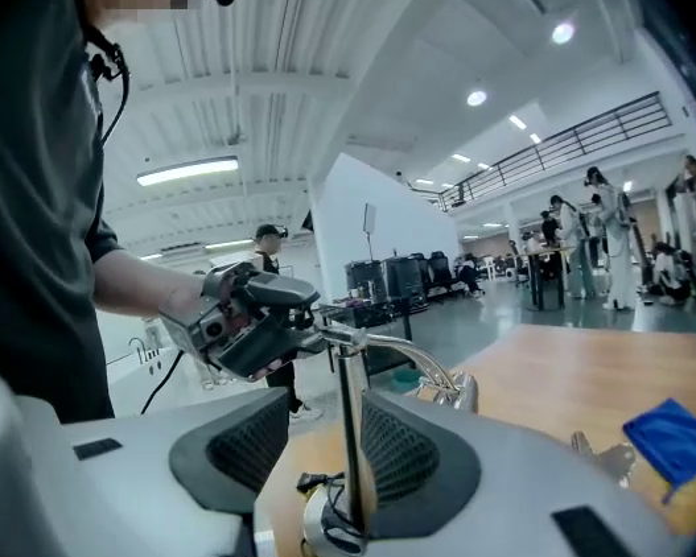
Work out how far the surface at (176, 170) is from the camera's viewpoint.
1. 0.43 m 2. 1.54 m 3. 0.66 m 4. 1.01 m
2
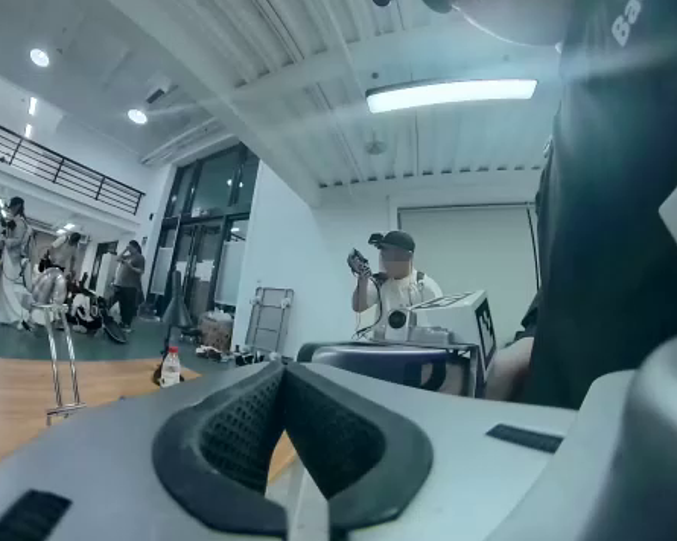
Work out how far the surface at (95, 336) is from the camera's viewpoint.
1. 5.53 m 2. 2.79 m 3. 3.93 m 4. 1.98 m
4
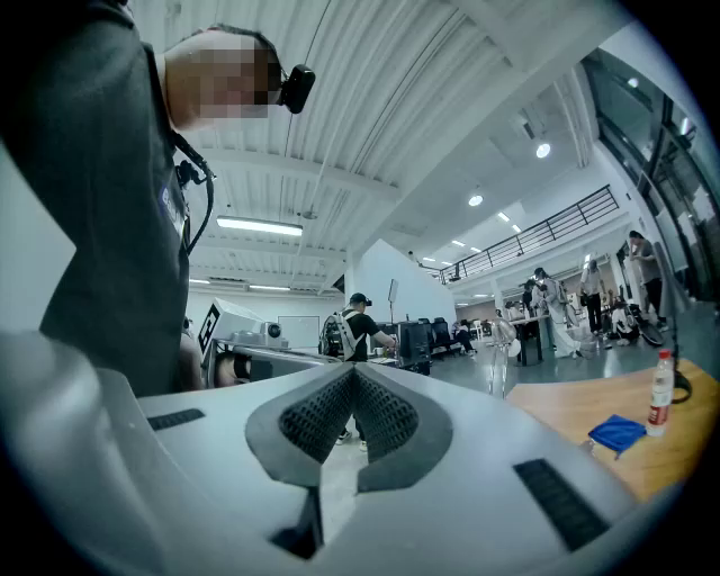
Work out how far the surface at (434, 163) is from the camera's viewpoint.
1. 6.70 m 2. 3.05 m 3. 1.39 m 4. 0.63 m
3
